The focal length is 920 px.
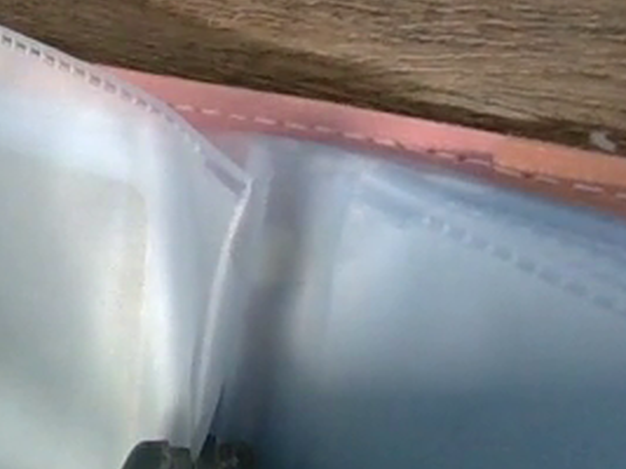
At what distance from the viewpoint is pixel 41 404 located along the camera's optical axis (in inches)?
4.01

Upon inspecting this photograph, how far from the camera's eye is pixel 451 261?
8.0cm

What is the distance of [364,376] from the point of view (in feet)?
0.28

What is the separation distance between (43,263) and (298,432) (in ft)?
0.11

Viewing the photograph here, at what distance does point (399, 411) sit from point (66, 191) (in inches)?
1.58

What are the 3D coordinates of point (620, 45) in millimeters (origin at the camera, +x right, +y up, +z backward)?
(24, 15, -76)

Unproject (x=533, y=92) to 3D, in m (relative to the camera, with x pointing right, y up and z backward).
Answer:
(0.018, 0.012, -0.080)

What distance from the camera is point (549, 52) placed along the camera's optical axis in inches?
3.09

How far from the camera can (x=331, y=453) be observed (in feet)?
0.29

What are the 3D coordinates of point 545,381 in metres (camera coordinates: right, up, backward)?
(0.018, -0.012, -0.078)

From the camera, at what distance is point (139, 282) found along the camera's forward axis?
91 mm

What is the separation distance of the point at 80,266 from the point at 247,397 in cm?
2.2

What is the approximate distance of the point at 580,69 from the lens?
0.08 metres

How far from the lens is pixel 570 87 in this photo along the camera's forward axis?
7.8cm

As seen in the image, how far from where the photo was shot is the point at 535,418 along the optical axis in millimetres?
79

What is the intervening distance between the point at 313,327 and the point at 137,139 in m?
0.03

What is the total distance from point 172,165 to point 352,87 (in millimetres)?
19
